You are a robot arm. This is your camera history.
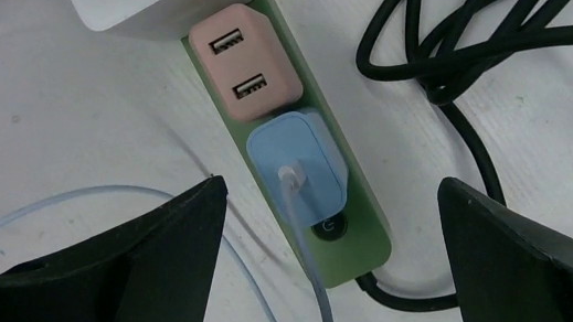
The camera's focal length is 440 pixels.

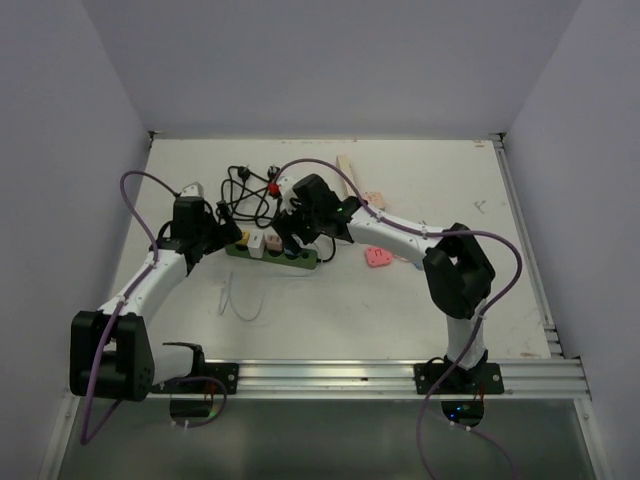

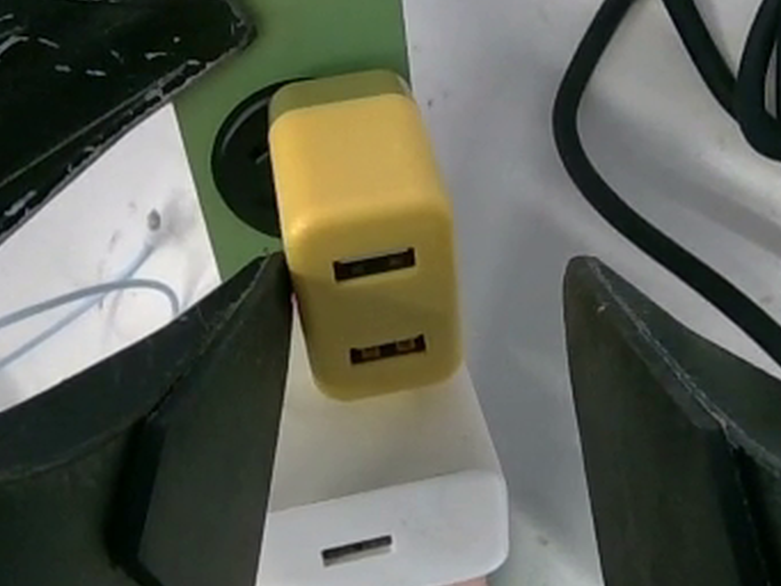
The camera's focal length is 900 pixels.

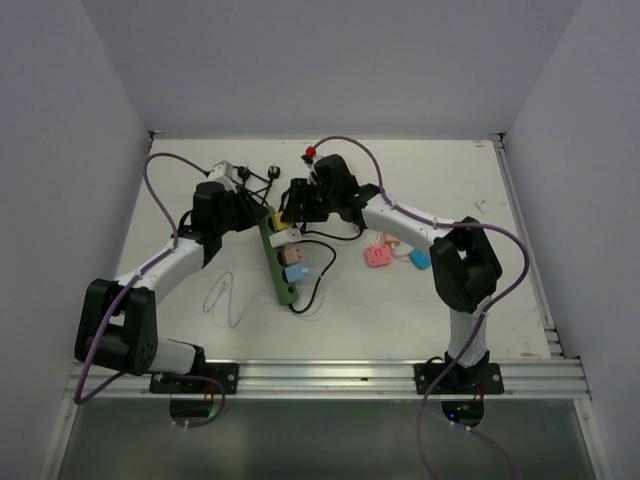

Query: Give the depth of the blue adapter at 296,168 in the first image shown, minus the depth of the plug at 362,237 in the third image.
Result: 0.027 meters
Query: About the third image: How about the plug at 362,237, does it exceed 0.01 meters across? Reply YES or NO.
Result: YES
